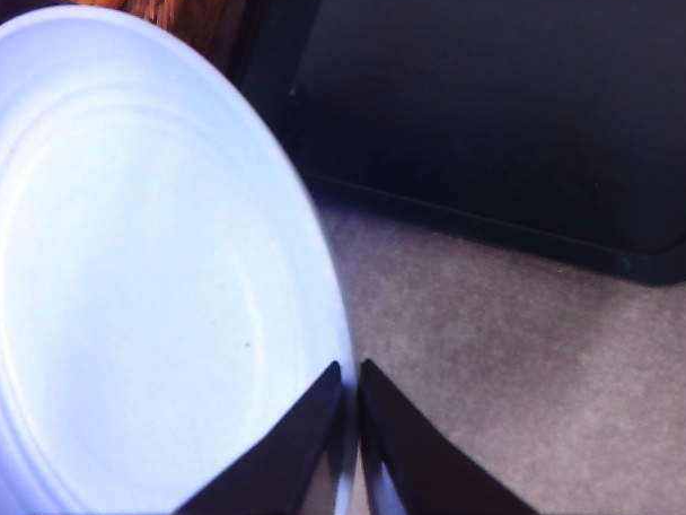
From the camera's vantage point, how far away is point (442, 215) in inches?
9.43

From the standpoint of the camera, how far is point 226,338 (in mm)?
164

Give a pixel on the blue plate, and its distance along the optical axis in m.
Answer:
[149,278], 0.176 m

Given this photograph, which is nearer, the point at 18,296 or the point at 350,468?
the point at 350,468

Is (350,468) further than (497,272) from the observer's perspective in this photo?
No

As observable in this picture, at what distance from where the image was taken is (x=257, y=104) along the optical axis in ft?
0.989

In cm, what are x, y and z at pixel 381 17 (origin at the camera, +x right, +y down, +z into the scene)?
(2.1, -12.7, 27.0)

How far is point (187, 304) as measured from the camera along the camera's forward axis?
170 mm

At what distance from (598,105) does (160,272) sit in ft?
0.612

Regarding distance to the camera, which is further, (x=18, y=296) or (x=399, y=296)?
(x=399, y=296)

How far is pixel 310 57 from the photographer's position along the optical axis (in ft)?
0.950

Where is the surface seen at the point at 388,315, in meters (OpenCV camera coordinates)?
(0.022, 0.029, 0.249)

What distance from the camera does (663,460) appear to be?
0.189 m

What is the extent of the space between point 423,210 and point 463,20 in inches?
3.72

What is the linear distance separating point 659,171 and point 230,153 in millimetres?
165

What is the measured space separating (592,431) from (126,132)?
0.204m

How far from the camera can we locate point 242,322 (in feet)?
0.529

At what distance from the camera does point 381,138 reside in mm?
261
